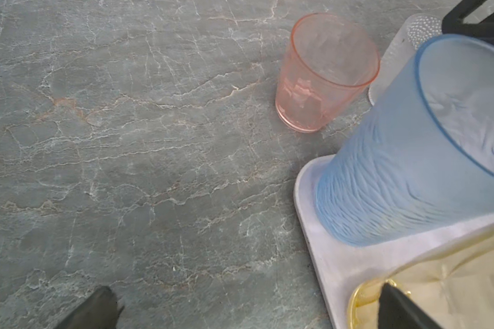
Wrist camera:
how far r the fingers from the tray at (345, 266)
Measure in millimetres.
=> 162mm
